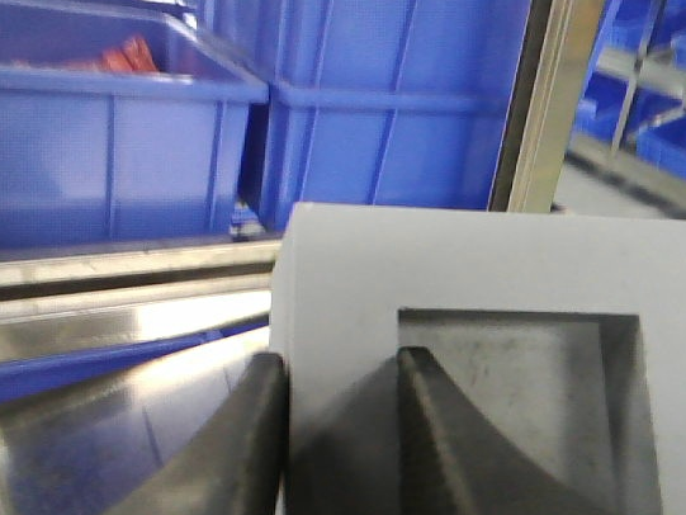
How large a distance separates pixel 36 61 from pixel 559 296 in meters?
0.885

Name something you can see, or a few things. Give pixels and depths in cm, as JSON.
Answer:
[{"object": "blue bin", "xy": [381, 84], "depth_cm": 68.5}, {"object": "tabletop", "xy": [103, 429], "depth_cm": 50.3}]

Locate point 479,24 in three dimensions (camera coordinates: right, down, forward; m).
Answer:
(0.154, -0.263, 0.704)

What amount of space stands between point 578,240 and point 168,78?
509mm

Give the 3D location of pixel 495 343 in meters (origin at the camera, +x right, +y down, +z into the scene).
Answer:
(0.033, 0.018, 0.136)

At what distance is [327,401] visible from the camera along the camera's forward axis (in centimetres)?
12.0

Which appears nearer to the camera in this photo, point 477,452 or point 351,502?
point 477,452

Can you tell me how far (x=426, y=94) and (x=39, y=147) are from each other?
16.10 inches

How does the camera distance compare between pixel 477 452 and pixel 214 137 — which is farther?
pixel 214 137

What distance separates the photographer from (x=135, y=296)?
578mm

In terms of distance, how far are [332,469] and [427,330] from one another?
36mm

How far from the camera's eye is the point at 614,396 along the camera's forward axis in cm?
13.7

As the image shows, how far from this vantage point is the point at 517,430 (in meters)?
0.131

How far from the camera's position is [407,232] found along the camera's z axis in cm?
13.1

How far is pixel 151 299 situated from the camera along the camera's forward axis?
580mm

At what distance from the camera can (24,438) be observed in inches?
19.33

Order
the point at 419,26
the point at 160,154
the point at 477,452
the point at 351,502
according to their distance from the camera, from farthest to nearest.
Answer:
the point at 419,26 > the point at 160,154 > the point at 351,502 > the point at 477,452

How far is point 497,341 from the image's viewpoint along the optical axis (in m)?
0.136
